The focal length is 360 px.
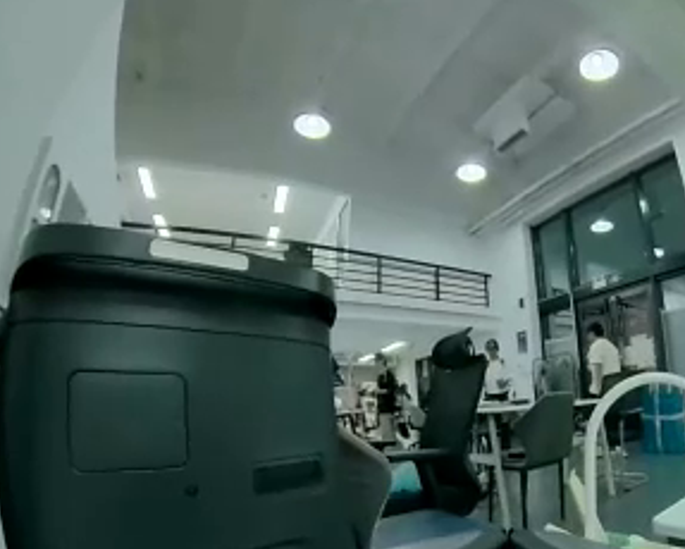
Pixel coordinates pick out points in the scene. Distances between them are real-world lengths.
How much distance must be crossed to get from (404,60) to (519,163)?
2.869 m

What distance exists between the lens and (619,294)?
4.440 meters

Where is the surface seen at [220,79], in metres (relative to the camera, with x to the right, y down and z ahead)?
(-1.850, -2.735, 5.357)

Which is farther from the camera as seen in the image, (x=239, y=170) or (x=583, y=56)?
(x=239, y=170)

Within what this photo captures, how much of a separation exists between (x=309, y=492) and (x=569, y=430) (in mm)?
1762

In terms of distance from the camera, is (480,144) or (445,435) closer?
(445,435)

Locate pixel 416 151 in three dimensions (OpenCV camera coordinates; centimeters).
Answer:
(119.0, -220.5, 642.8)

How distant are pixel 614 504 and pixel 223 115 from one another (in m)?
6.843

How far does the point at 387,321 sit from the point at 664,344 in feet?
15.283

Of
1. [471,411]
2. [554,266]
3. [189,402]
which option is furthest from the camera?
[554,266]

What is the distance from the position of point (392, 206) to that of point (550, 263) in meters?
3.244

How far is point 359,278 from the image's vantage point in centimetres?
672.6

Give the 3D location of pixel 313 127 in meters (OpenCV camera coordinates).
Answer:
(-0.530, -2.293, 5.988)

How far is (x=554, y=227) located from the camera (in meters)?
6.062

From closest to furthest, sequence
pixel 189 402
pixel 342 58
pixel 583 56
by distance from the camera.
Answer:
pixel 189 402 < pixel 583 56 < pixel 342 58

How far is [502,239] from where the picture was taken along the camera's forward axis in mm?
7051

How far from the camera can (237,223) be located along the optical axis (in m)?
6.562

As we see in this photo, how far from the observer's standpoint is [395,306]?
667.6cm

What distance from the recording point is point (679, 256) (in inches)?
139.72

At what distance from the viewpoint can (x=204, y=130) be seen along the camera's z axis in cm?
589.6

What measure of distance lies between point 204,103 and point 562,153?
569.9 centimetres

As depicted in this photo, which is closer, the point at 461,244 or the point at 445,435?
the point at 445,435

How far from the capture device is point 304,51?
485.5cm
